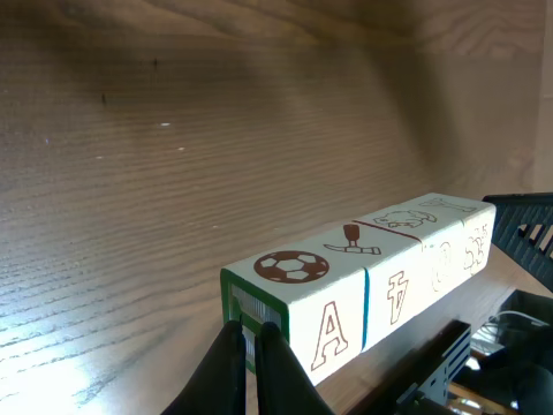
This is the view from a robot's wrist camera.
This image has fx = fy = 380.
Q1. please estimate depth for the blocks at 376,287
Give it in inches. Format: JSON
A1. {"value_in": 4.4}

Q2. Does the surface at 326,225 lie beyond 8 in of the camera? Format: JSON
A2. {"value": true}

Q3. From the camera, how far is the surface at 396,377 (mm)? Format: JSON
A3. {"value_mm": 474}

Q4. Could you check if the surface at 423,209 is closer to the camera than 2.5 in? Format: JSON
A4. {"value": false}

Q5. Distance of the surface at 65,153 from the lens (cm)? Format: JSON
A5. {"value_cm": 18.4}

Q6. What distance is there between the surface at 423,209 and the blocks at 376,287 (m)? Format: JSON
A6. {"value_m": 0.057}

